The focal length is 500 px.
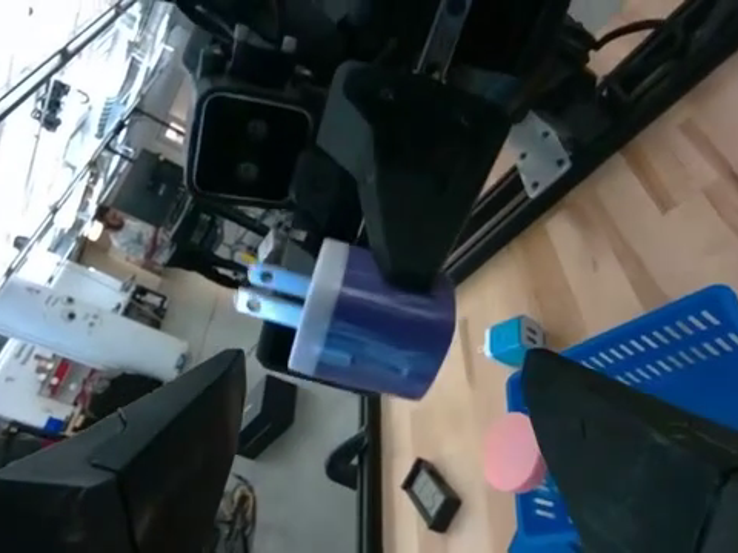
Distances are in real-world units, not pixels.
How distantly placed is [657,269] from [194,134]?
1.106 ft

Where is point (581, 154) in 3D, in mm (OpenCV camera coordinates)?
(192, -111, 462)

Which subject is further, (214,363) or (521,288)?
(521,288)

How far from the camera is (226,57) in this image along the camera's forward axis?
174 millimetres

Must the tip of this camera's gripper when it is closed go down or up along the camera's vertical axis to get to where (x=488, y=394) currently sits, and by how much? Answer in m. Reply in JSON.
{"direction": "down", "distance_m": 0.087}

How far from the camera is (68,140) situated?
4.616 m

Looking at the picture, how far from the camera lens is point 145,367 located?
5539 mm

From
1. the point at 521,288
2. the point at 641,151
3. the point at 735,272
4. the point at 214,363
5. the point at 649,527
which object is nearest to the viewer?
the point at 649,527

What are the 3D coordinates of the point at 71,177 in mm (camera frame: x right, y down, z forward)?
(-2914, -971, 4691)

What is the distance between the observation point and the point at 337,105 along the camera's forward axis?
153mm

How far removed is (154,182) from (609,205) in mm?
4001

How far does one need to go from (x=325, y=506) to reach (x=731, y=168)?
2194 millimetres

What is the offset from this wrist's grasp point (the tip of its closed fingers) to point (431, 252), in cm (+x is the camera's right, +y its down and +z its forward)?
(1.1, -2.6, 0.9)

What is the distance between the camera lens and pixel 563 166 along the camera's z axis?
472 mm

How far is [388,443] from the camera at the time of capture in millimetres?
550

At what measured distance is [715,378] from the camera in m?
0.302

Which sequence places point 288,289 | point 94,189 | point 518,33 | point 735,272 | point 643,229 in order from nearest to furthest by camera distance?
point 288,289 < point 518,33 < point 735,272 < point 643,229 < point 94,189

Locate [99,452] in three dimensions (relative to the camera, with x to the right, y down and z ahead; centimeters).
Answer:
(-3.3, 2.2, 5.9)

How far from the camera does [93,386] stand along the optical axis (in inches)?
208.36

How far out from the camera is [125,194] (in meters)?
3.746

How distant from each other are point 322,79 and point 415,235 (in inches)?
3.93

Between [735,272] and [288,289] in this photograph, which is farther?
[735,272]

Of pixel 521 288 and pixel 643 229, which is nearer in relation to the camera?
pixel 643 229

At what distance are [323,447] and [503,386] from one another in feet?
7.039

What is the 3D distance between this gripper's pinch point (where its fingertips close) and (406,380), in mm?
9

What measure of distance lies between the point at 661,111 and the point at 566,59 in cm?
9.8

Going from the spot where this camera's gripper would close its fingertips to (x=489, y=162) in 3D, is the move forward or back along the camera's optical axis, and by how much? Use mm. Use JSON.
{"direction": "forward", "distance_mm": 43}
